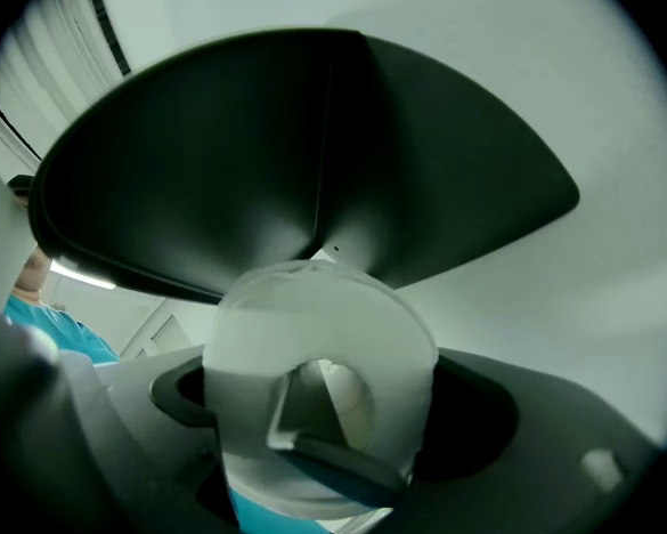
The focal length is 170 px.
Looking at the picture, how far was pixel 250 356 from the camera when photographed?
0.074 meters

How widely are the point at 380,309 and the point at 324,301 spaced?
0.027 metres

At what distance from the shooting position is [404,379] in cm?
7.7

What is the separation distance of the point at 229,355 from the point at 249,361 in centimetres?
1.1

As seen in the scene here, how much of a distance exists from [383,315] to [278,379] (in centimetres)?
6.0

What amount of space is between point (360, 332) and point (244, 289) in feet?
0.200

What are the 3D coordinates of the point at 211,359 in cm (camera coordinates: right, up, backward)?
(-6.3, -4.9, -7.2)

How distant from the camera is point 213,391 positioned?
0.228 ft

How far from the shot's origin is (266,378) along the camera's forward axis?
0.072 m

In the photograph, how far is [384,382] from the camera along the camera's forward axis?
0.076m

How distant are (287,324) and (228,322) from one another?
0.104ft

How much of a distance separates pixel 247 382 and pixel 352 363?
0.053 meters

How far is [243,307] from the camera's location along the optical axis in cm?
7.9

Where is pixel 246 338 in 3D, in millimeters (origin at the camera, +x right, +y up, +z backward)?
(-42, -35, -75)

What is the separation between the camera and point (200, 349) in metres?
0.087

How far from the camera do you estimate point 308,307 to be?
3.14 inches

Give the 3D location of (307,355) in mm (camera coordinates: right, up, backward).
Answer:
(-12, -42, -75)

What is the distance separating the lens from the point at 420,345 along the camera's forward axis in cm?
8.1
